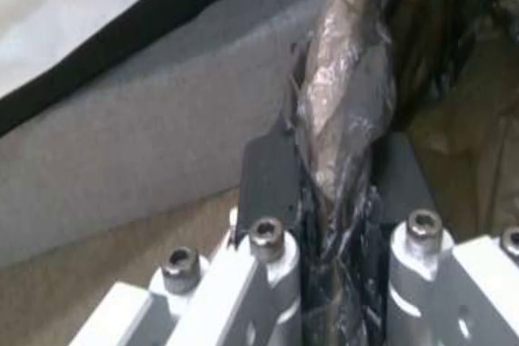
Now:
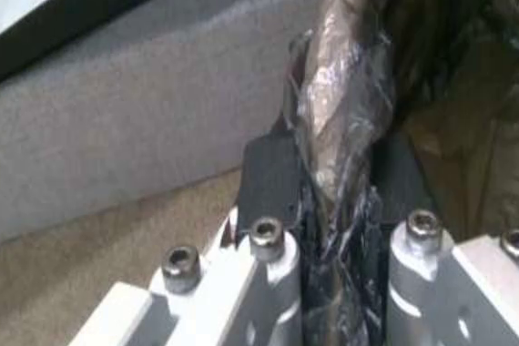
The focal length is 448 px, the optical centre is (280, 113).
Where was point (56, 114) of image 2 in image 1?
[96, 133]
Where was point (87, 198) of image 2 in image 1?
[122, 210]
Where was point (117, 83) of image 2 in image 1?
[150, 103]
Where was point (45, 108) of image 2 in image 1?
[85, 129]
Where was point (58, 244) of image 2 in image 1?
[95, 253]
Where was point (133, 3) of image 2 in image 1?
[164, 31]
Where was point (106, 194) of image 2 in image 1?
[139, 206]
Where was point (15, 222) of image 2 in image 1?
[56, 234]
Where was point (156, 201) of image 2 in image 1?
[184, 211]
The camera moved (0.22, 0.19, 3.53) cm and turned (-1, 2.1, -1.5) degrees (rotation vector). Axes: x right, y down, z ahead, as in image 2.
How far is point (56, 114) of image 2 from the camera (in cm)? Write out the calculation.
Same point in image 1: (96, 133)
Lens distortion: small
Corrected for the turn = (96, 133) rotated by (1, -2.1, 1.5) degrees = (76, 120)
Parallax in x = 76 - 56 = 20 px
Pixels from centre = 76 - 280 = -204 px
Depth = (focal length * move right - pixels from centre * move ahead) / parallax = (448 * 0.22 - (-204) * 3.53) / 20 = (98.56 - (-720.12)) / 20 = 818.68 / 20 = 40.9 cm
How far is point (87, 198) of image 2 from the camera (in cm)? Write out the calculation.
Same point in image 1: (122, 210)
Lens distortion: small, but non-square pixels can throw off triangulation
Depth ≈ 49.9 cm
